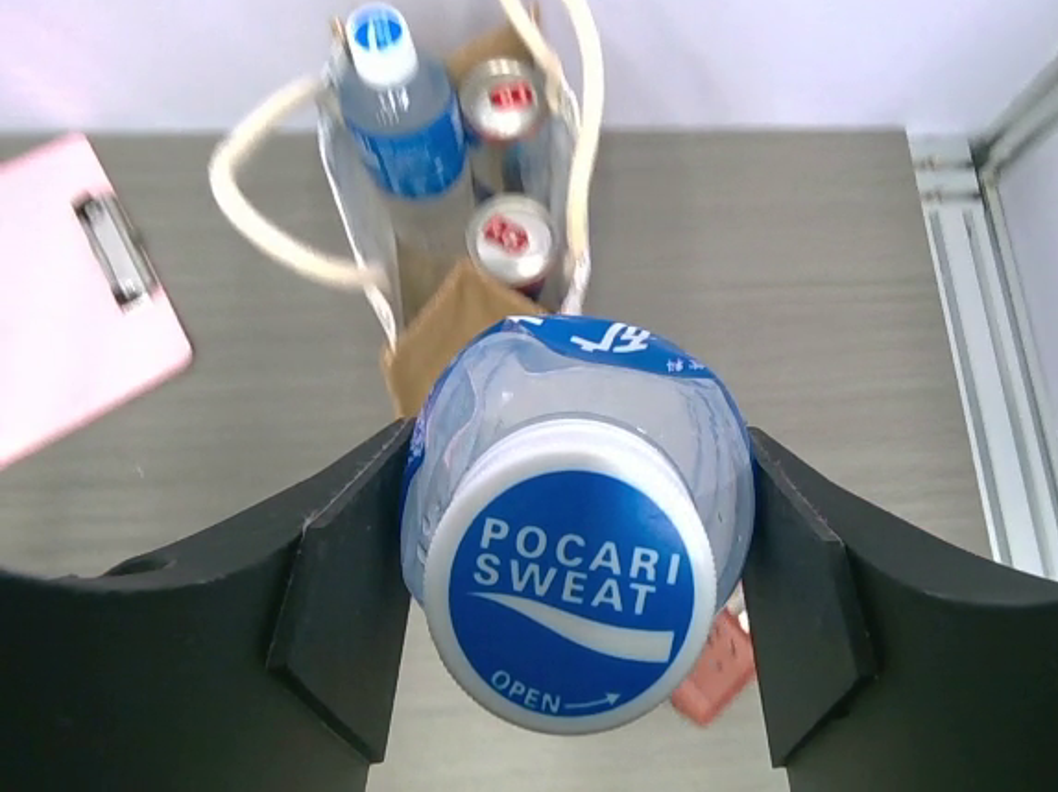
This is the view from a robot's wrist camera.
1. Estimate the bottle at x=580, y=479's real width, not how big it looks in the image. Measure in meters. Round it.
Best guess: 0.06 m.
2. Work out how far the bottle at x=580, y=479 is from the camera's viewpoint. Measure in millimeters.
Roughly 90 mm from the viewpoint.
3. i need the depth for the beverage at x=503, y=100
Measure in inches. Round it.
17 in from the camera.
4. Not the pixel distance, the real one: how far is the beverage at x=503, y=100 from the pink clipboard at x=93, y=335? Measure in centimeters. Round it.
Looks like 34 cm.
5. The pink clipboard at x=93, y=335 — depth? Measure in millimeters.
Looks like 502 mm.
